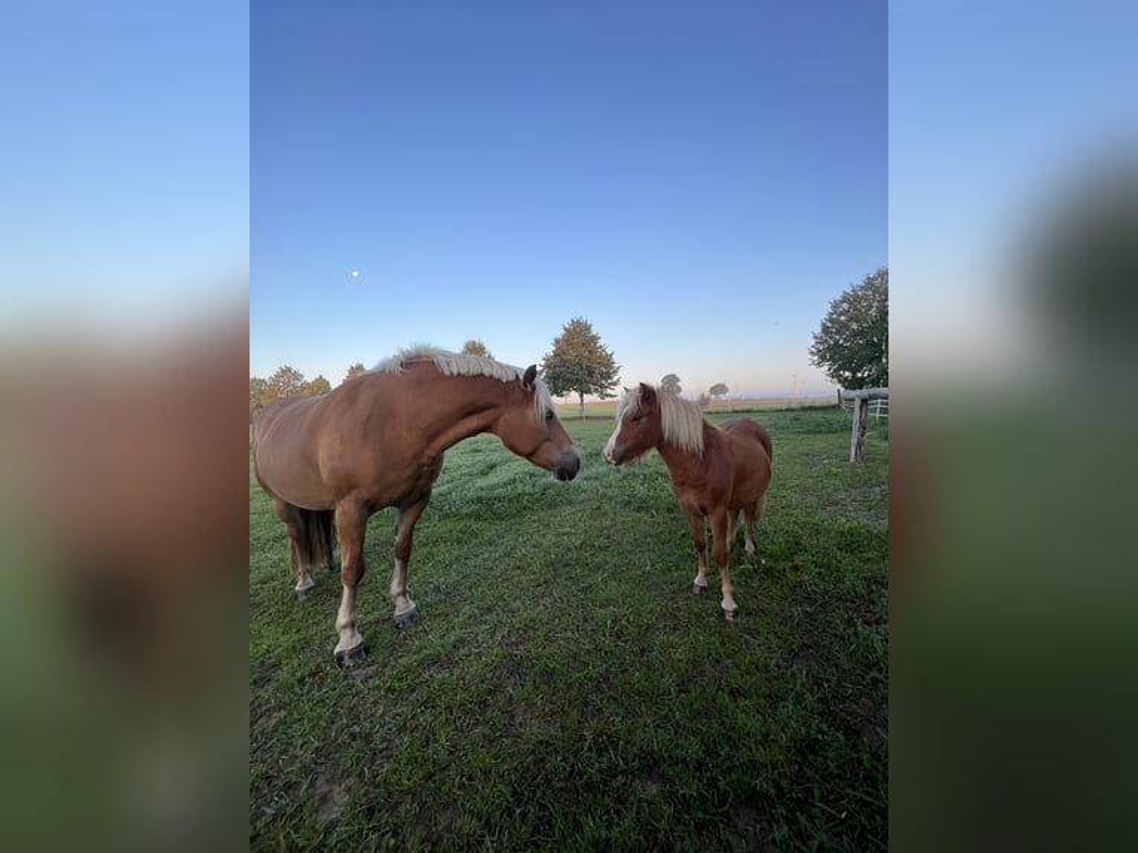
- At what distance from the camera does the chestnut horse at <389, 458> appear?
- 1.98 meters
